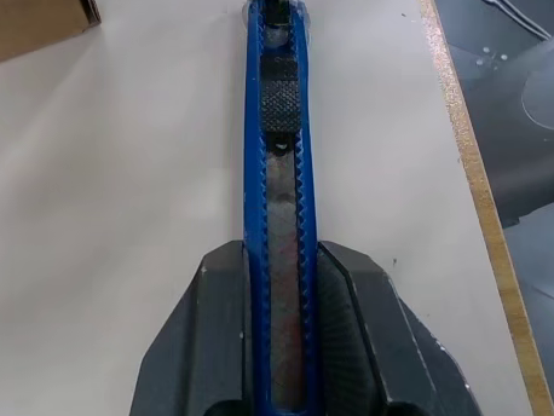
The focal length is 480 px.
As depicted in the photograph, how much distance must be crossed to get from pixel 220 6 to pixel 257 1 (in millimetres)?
36

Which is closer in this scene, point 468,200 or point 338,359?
point 338,359

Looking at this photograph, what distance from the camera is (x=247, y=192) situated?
0.337 ft

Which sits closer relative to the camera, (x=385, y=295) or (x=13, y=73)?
(x=385, y=295)

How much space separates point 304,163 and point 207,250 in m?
0.032

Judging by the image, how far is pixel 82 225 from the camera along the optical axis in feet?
0.393

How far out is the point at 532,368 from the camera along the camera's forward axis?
4.05 inches

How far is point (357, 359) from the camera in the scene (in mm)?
66

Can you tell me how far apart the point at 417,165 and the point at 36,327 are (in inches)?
4.03

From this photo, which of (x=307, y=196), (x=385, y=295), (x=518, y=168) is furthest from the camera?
(x=518, y=168)

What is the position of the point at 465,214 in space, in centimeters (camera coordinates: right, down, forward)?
(4.6, 0.2, 11.8)

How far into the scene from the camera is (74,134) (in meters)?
0.136

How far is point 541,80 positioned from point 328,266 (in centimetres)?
27.4

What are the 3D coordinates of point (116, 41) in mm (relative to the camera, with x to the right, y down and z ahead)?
(-52, -54, 152)

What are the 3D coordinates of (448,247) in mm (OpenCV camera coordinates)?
(40, 9, 115)

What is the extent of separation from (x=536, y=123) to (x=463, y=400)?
28.1cm

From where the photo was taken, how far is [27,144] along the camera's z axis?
137mm

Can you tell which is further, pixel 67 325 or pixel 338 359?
pixel 67 325

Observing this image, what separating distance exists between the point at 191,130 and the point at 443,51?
7.7 centimetres

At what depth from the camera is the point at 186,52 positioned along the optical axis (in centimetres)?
14.6

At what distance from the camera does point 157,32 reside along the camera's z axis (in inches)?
5.97

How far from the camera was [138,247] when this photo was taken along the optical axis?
0.116 metres

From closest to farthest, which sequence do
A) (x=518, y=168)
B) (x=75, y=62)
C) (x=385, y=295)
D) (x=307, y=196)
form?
1. (x=385, y=295)
2. (x=307, y=196)
3. (x=75, y=62)
4. (x=518, y=168)
